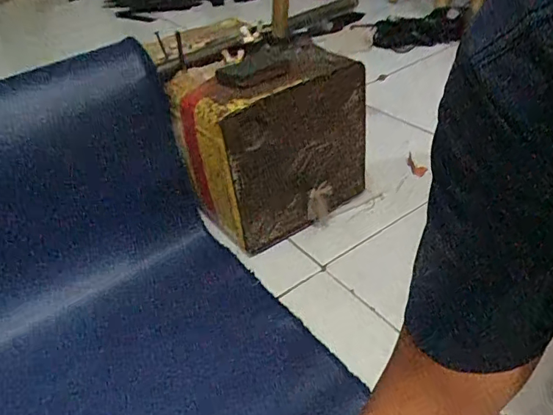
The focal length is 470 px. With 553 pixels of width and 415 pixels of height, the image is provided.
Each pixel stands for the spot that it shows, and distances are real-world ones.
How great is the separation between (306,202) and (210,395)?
312mm

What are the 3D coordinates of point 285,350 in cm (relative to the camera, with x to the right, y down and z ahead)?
(1.1, 17.4, 57.3)

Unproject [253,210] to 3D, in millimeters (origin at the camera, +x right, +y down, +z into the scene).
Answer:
(-33, 5, 675)

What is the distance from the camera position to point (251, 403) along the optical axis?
53.5 cm

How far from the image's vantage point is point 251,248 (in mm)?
704

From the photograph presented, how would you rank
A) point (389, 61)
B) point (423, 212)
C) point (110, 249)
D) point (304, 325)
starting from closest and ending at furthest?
point (304, 325)
point (110, 249)
point (423, 212)
point (389, 61)

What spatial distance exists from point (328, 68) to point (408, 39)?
2.652 ft

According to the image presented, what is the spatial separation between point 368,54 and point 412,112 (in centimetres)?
21.6

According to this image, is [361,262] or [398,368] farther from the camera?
[361,262]

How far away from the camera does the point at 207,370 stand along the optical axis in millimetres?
554

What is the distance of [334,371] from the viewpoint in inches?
21.77

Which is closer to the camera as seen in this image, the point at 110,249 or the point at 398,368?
the point at 398,368

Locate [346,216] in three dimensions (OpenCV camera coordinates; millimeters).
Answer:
(115, 15, 772)

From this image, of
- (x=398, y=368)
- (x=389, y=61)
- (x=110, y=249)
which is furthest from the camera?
(x=389, y=61)

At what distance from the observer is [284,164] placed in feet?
2.173

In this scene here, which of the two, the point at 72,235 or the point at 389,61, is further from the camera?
the point at 389,61

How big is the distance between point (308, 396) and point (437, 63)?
114.5 centimetres

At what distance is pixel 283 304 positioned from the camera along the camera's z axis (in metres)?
0.628

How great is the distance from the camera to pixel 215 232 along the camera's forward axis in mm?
725

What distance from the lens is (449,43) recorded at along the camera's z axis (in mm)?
1395

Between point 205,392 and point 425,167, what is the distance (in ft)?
1.787

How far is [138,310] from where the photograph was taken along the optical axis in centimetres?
60.7
